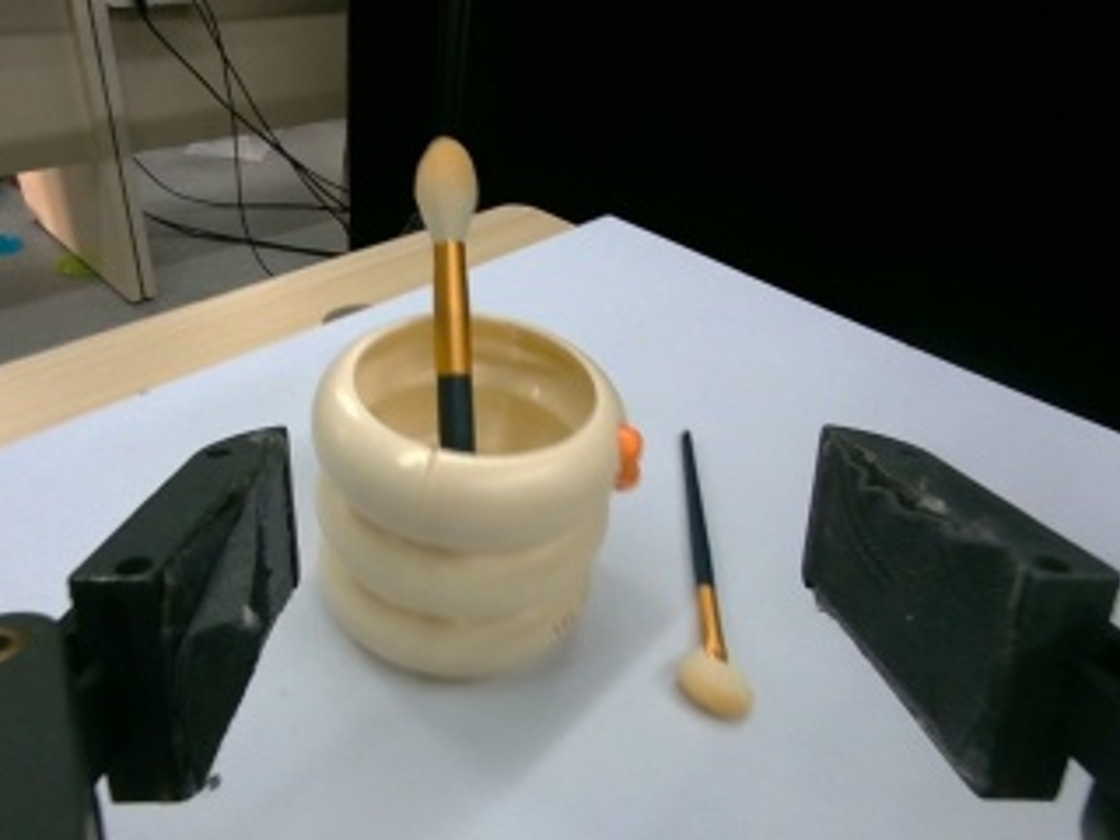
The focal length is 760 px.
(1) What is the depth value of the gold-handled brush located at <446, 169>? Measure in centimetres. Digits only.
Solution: 26.1
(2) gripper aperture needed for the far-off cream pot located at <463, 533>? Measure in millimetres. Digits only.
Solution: 92
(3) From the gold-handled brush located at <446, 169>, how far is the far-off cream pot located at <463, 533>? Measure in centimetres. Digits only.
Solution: 12.7
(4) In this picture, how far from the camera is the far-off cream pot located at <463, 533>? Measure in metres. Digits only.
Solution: 0.217
